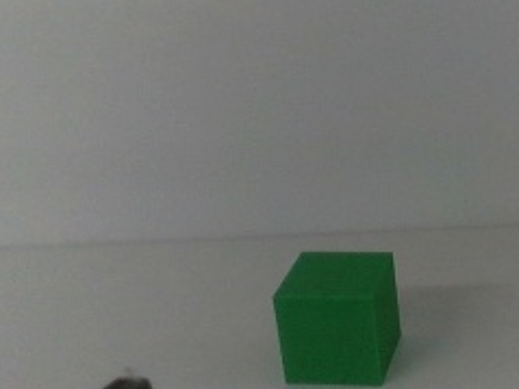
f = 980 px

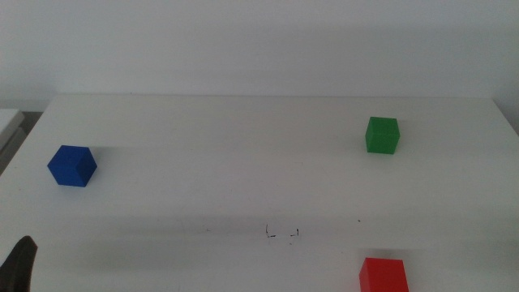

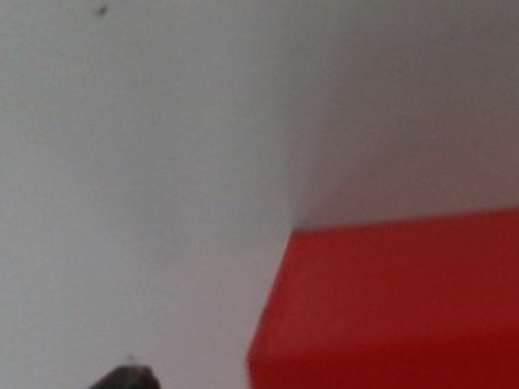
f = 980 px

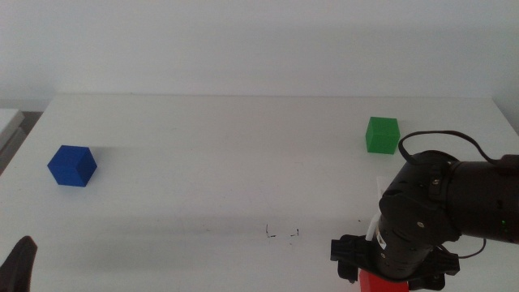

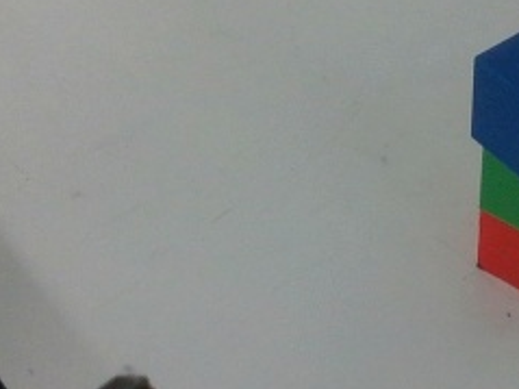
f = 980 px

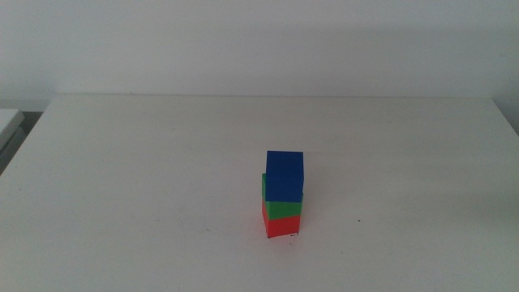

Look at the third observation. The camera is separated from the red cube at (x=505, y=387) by 3.9 in.
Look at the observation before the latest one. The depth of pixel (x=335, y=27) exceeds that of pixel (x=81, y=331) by 5.5 in.
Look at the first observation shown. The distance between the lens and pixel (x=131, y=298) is 24.6 in.
